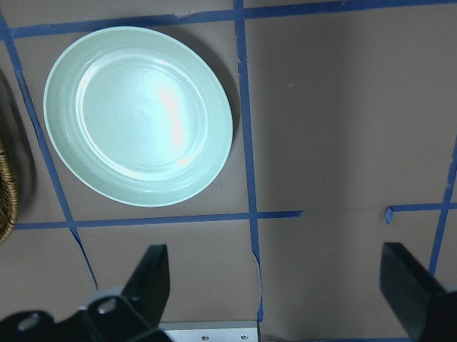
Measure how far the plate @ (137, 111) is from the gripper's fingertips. About 276 millimetres.
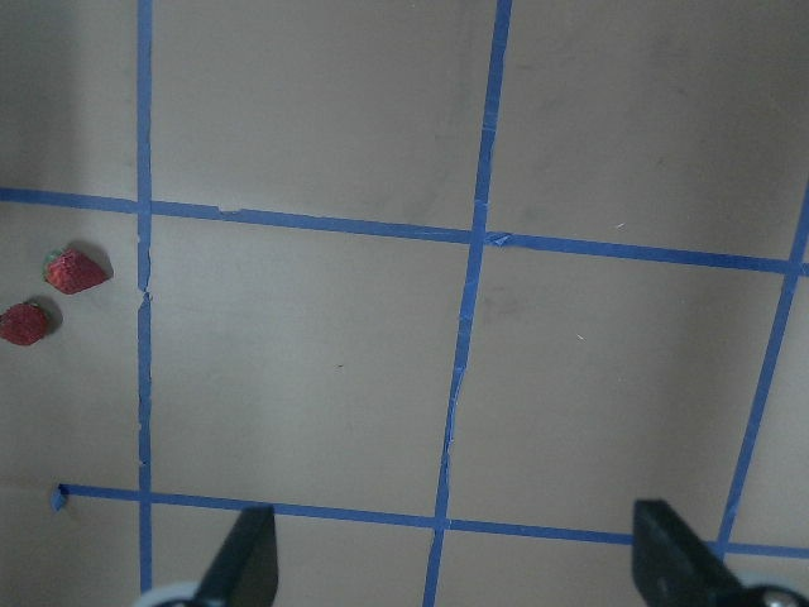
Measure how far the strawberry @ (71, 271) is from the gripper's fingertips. About 359 millimetres.
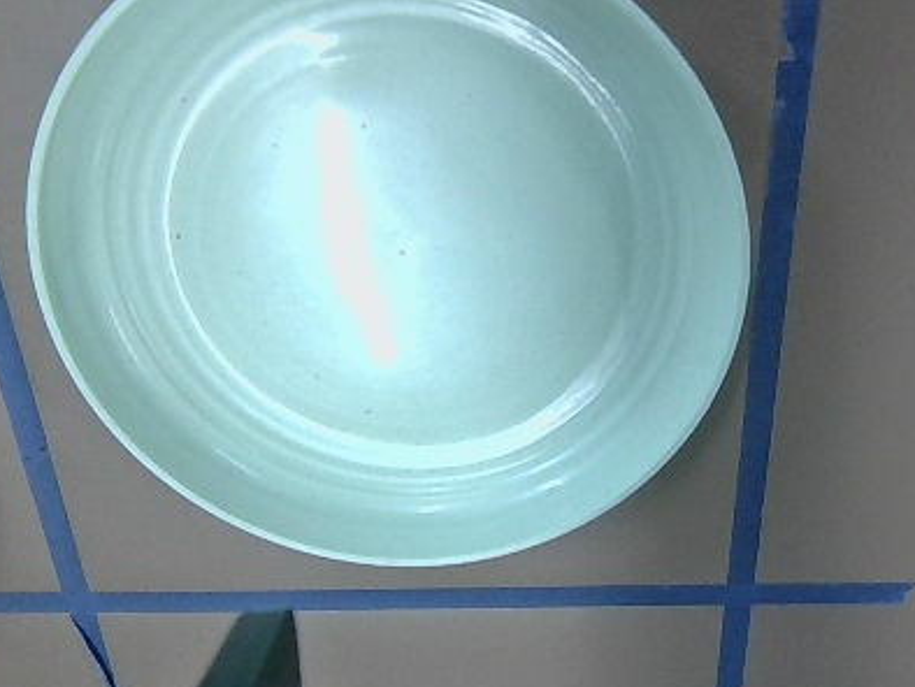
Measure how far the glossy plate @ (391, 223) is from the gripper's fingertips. About 179 millimetres.
